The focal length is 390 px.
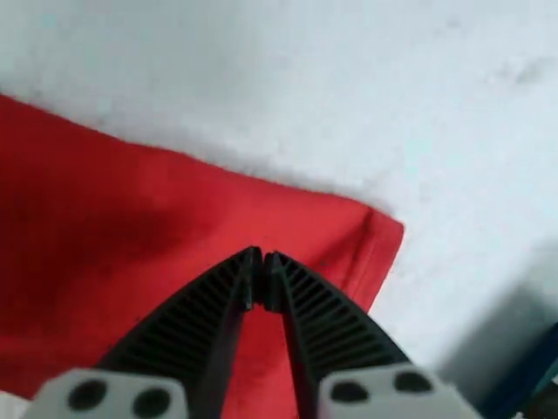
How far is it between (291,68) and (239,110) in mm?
30

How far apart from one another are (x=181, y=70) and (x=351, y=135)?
0.081m

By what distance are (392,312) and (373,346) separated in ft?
0.394

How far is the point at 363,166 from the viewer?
18.6 cm

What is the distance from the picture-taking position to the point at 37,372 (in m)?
0.195

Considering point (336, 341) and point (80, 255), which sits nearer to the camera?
point (336, 341)

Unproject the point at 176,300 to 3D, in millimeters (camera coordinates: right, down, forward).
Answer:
(-29, 24, 104)

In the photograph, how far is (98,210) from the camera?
0.175 meters

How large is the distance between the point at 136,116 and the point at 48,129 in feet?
0.118

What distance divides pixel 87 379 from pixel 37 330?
0.144 metres

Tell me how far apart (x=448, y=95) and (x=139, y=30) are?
0.139 metres

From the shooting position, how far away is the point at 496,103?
182 mm

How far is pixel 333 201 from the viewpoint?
18.5 centimetres

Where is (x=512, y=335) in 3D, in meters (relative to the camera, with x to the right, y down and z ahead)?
(0.119, 0.067, 0.210)

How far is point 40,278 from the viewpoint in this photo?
181mm

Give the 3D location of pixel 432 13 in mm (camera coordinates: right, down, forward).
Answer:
(63, -86, 172)

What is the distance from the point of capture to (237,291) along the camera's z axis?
4.48 inches

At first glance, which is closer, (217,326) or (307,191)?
(217,326)

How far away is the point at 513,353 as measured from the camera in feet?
0.698

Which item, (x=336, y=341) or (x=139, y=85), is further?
(x=139, y=85)

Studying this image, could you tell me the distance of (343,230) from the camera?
0.188 m
